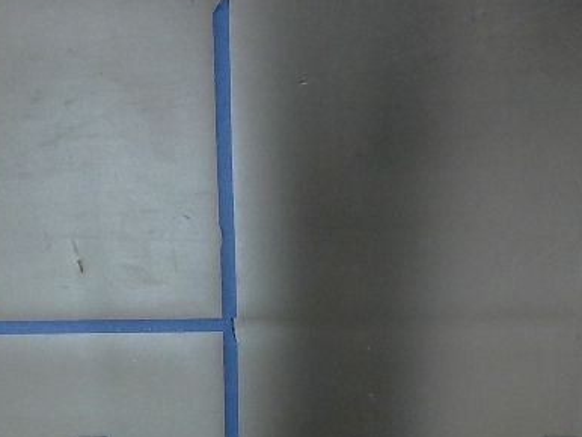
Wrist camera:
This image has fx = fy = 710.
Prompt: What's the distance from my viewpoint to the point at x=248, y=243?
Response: 0.463 m

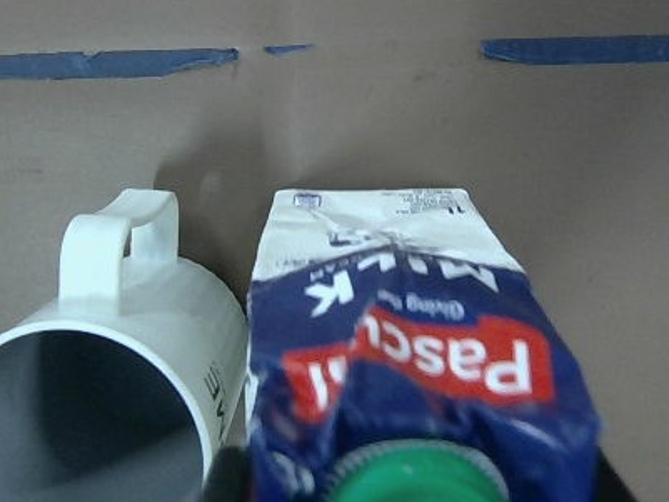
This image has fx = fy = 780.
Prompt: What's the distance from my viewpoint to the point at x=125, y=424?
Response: 0.316 m

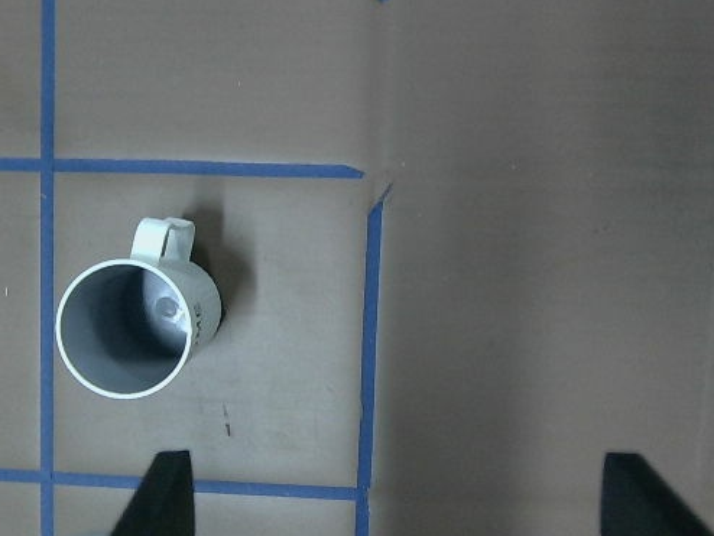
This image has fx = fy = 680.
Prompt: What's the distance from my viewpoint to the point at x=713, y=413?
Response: 0.482 m

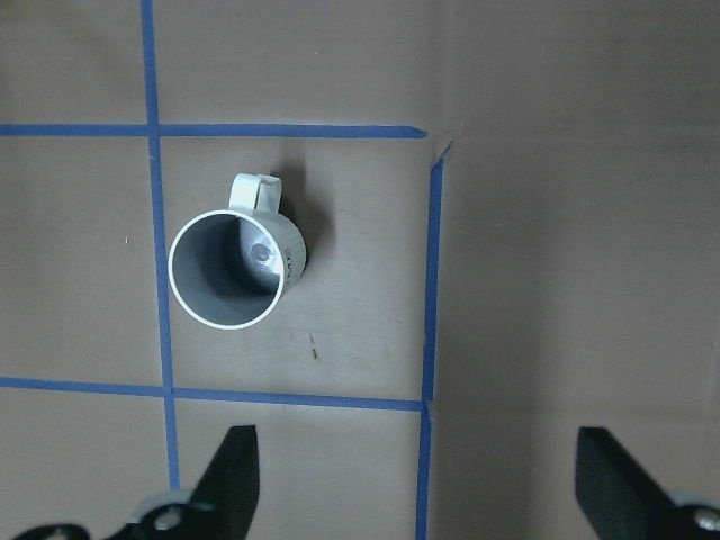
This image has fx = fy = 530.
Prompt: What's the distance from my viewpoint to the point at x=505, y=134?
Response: 0.413 m

